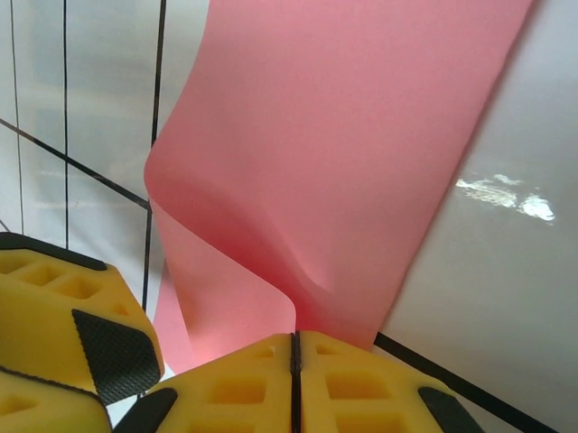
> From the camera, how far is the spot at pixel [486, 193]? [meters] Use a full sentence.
The depth of the spot at pixel [486, 193] is 0.071 meters.
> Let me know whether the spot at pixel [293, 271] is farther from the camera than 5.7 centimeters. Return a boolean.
true
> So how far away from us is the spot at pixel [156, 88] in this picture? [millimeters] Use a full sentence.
The camera sees the spot at pixel [156, 88] at a depth of 142 millimeters.
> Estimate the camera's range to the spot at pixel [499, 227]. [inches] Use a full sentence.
The distance from the camera to the spot at pixel [499, 227] is 2.7 inches.
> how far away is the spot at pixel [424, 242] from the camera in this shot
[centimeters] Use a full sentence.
The spot at pixel [424, 242] lies at roughly 8.0 centimeters from the camera.
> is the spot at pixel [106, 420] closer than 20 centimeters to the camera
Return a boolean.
true
